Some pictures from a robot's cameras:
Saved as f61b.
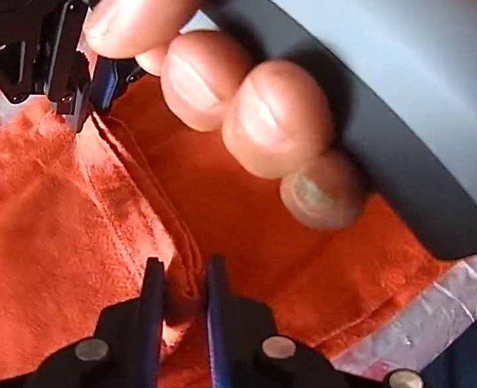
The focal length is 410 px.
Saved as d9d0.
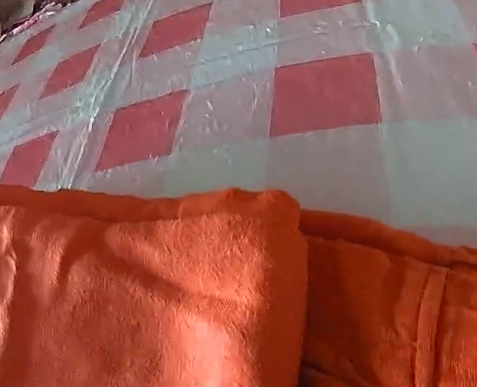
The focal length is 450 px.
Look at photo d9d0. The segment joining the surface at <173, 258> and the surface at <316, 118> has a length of 10.4 cm.
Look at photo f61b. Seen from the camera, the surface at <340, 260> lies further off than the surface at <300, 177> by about 7.0 cm.
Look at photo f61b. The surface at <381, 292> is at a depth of 12.8 cm.
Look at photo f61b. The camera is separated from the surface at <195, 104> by 7.2 cm.
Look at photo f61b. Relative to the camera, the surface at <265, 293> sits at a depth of 13.7 cm.
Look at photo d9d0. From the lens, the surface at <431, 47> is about 21.9 cm away.
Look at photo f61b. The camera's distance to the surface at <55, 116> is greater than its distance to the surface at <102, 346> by 15.5 cm.
